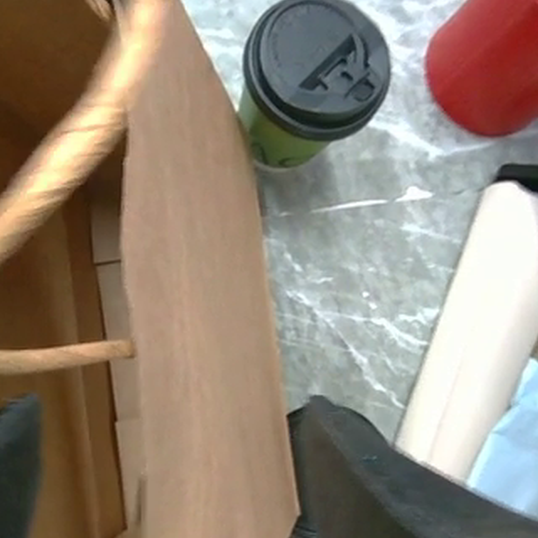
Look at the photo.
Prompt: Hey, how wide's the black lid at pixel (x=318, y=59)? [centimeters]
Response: Roughly 8.6 cm.

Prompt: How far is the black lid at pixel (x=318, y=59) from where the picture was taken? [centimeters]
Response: Roughly 38.9 cm.

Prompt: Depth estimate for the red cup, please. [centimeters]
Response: Roughly 43.0 cm.

